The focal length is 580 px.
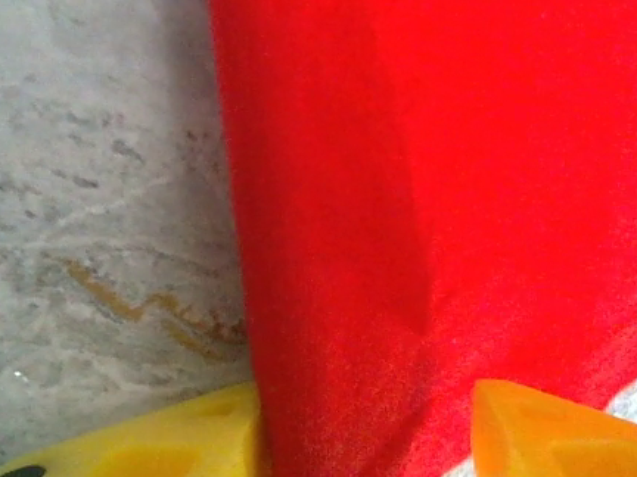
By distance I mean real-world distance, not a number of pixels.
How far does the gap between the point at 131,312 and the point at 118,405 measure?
0.046 ft

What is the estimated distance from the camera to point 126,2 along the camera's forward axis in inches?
2.70

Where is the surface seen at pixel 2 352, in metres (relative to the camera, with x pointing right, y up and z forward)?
(-0.039, -0.014, 0.075)

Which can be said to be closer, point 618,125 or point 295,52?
point 295,52

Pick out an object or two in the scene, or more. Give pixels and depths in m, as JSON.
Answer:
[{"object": "red cloth", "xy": [479, 106], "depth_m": 0.093}]

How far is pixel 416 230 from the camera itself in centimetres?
9.5

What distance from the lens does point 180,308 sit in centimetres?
8.4

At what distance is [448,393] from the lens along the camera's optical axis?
4.29 inches

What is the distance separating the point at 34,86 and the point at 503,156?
72 millimetres

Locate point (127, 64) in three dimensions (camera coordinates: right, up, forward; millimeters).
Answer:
(-23, 21, 71)

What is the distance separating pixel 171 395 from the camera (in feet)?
0.289

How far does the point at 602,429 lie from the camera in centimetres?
7.1

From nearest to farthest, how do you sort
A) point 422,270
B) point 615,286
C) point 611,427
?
point 611,427
point 422,270
point 615,286

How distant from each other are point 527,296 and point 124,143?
0.079 m

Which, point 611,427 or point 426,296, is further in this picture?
point 426,296

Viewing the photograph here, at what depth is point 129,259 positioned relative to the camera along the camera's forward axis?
7.9 cm

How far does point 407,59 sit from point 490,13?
0.017 metres

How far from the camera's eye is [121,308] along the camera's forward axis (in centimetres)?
8.0
